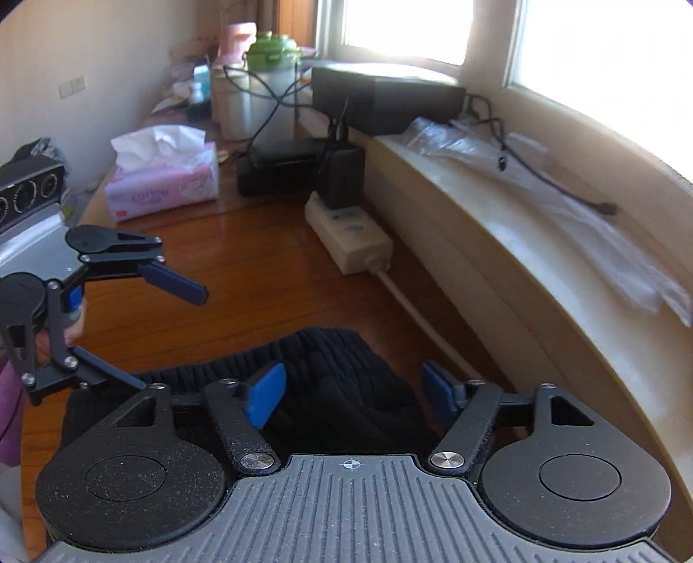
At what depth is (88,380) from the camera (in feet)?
0.43

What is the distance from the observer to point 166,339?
250 millimetres

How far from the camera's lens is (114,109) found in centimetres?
108.7

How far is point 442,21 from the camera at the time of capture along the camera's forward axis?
1.149ft

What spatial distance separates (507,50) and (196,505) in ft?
1.31

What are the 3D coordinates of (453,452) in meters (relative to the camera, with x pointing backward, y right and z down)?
(-0.059, 0.020, 0.033)

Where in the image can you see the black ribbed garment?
(329, 368)

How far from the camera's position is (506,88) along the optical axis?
26.4 centimetres

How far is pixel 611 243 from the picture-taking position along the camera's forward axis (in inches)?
6.14

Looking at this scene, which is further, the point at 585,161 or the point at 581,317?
the point at 585,161

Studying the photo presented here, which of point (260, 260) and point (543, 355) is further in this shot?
point (260, 260)

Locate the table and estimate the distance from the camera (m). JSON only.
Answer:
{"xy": [260, 269], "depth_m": 0.318}

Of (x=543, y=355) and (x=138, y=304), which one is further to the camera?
(x=138, y=304)

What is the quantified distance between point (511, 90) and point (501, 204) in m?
0.16

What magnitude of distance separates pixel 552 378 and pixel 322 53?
0.99 m

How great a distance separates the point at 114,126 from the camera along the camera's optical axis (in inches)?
45.07

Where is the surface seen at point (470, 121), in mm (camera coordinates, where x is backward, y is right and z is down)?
(-291, 120, -179)

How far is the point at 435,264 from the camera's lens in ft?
0.97

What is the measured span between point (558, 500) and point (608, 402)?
114mm
